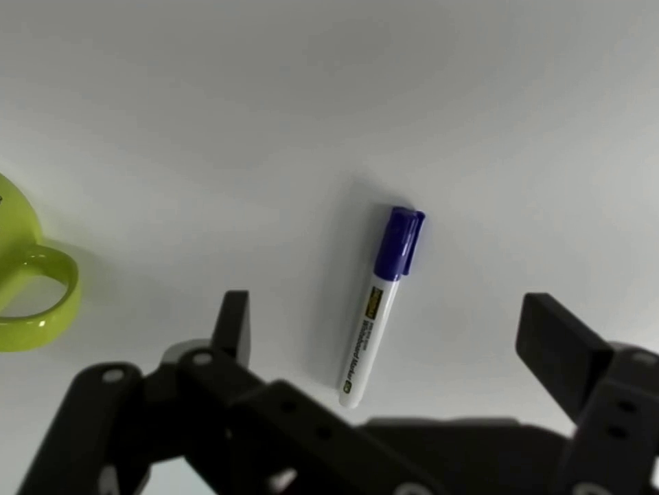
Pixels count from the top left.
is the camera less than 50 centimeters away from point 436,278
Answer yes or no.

yes

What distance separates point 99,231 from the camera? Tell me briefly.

Estimated at 26.7 centimeters.

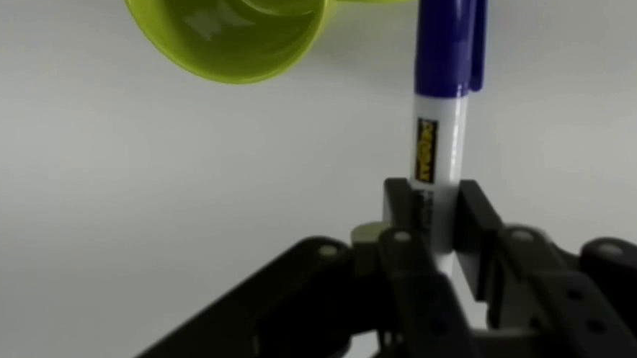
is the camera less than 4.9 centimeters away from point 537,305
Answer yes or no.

no

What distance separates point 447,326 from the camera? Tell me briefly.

Estimated at 9.0 centimeters.

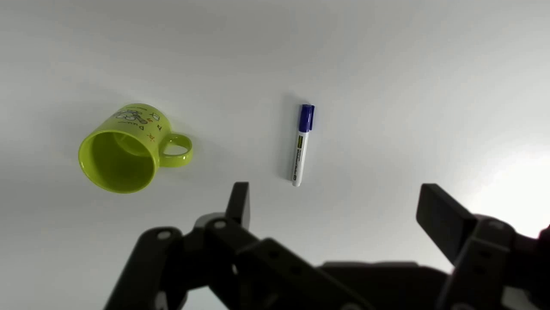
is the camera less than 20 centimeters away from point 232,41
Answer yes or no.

no

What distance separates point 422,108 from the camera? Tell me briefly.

Estimated at 46.2 centimeters.

